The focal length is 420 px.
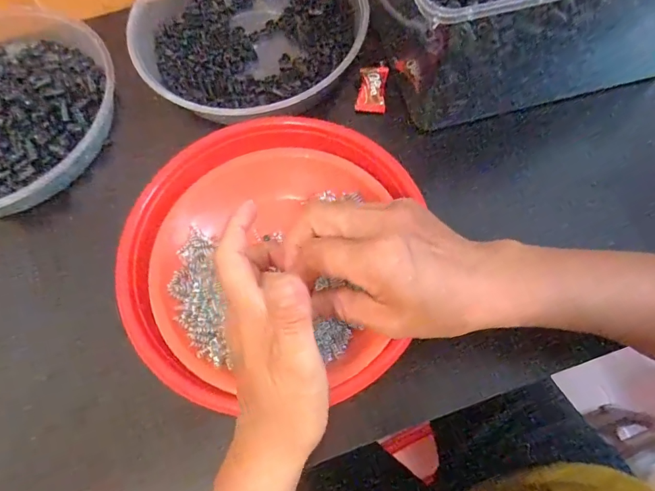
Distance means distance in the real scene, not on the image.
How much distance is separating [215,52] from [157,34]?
64 mm

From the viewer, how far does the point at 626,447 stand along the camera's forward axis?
75.3cm

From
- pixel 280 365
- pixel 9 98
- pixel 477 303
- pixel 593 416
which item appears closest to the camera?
pixel 280 365

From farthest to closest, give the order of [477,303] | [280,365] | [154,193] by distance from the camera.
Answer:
1. [154,193]
2. [477,303]
3. [280,365]

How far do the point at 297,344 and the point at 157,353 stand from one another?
0.524 ft

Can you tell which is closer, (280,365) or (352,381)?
(280,365)

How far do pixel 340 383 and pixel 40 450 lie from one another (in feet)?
0.975

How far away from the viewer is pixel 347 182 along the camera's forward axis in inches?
13.83

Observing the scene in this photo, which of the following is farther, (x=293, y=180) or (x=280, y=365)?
(x=293, y=180)

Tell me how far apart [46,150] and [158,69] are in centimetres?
13.0

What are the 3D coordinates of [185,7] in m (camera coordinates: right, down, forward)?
(-0.155, -0.260, 0.464)

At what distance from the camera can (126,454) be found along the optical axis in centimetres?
41.7

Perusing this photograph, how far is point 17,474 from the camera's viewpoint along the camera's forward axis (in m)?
0.366

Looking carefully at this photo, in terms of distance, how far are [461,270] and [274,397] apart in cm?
11.4

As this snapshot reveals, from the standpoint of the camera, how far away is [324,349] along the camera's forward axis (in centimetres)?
30.2

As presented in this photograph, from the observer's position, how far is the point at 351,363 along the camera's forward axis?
0.978 feet

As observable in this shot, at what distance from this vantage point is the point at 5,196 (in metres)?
0.377

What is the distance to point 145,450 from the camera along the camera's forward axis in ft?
1.396

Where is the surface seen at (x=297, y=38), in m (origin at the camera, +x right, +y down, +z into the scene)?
(-0.031, -0.214, 0.439)

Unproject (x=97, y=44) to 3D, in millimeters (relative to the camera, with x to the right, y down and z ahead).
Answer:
(-223, -194, 411)

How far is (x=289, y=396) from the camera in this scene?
0.195 metres

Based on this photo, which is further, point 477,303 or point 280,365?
point 477,303

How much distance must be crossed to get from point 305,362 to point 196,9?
0.431 meters
